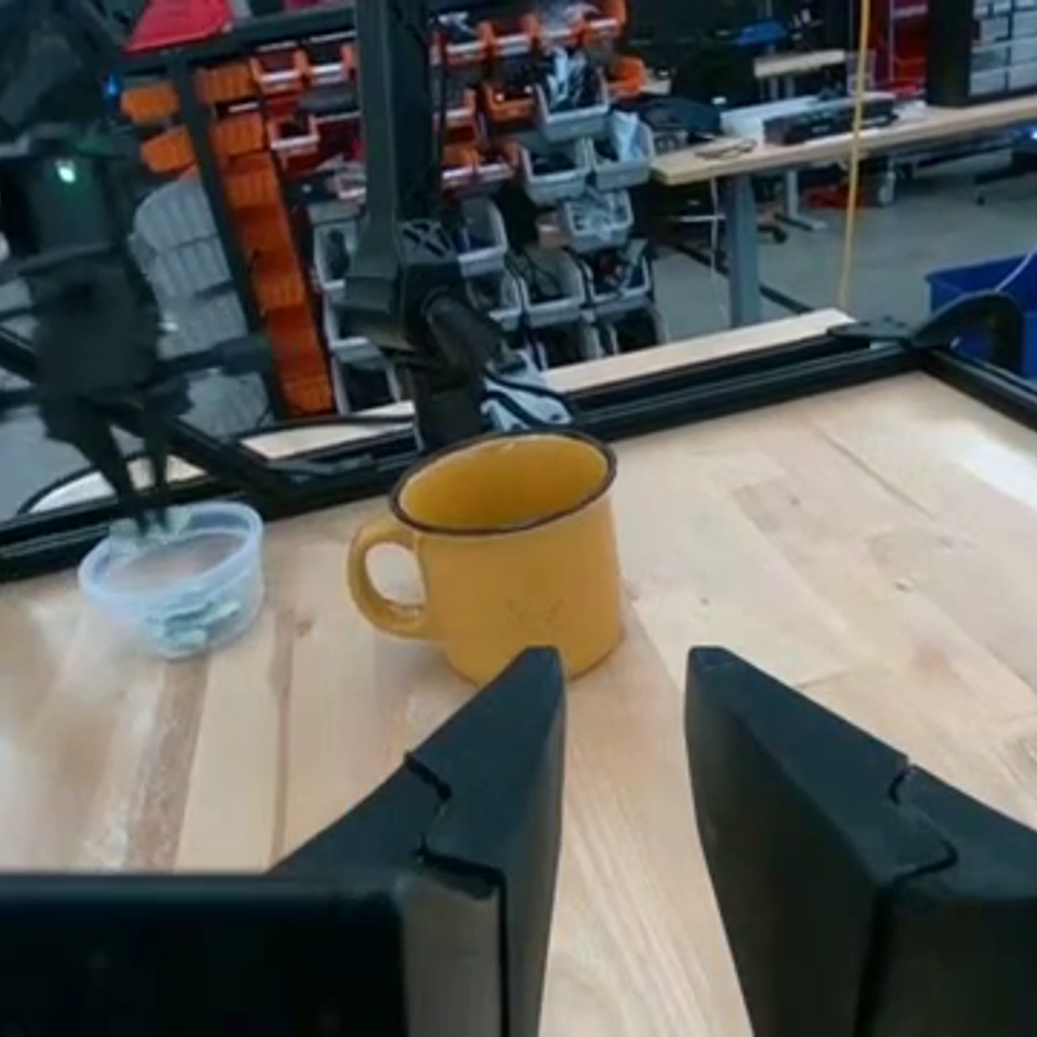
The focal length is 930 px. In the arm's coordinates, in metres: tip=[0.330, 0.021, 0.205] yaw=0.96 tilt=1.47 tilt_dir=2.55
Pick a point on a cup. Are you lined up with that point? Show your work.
Cup: at (496, 580)
Going straight down, the gripper lands: below the picture
Offset right in the picture ≈ -0.053 m
Offset up in the picture ≈ 0.276 m
Picture right, in the arm's axes = (cos(yaw), sin(yaw)) = (cos(0.96), sin(0.96)) = (0.574, 0.819)
Picture up, in the arm's axes = (-sin(yaw), cos(yaw)) = (-0.819, 0.574)
Move = offset right × picture right + offset up × picture up = -0.053 × (0.574, 0.819) + 0.276 × (-0.819, 0.574) = (-0.256, 0.115) m
Goal = tip + move = (0.330, 0.021) + (-0.256, 0.115) = (0.074, 0.136) m
Length of the move = √((-0.256)² + 0.115²) = 0.281 m
Lined up (within 0.02 m)? 0.281 ≥ 0.02, so no
